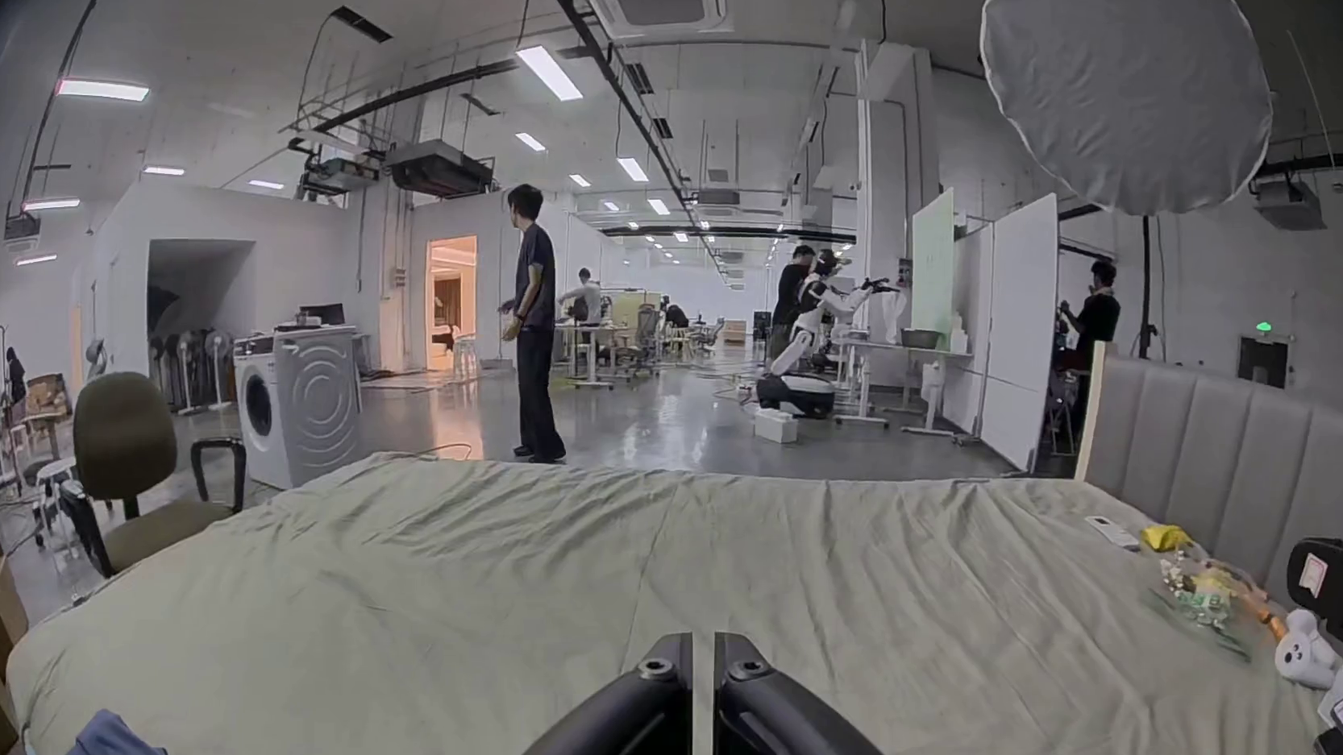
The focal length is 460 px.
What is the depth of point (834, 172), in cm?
632.8
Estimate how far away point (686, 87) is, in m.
5.810
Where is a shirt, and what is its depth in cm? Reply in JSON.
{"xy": [795, 275], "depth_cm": 406.2}
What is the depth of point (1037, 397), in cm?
231.5
